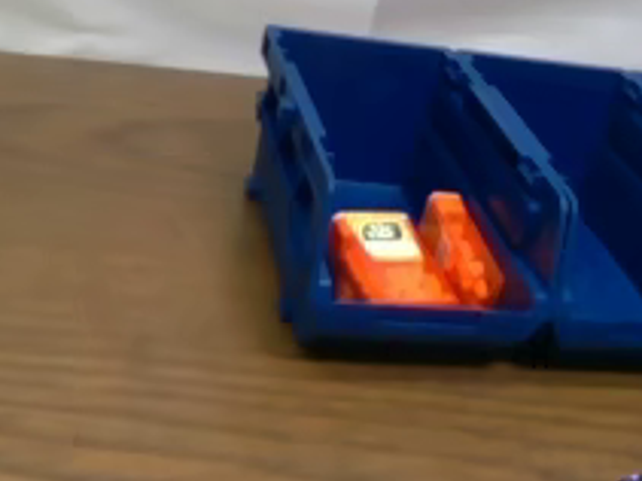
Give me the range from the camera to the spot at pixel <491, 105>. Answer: 17.8in
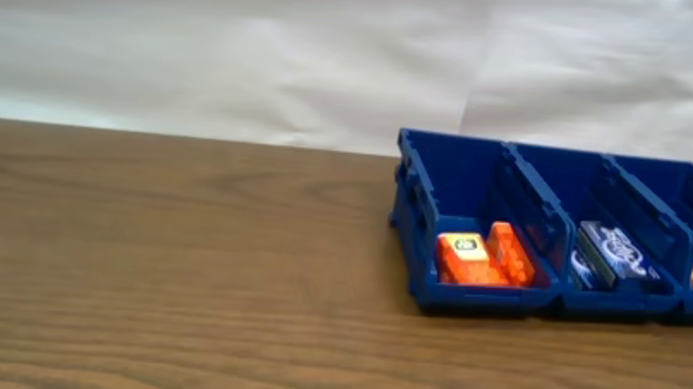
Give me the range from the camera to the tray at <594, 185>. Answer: 19.8in
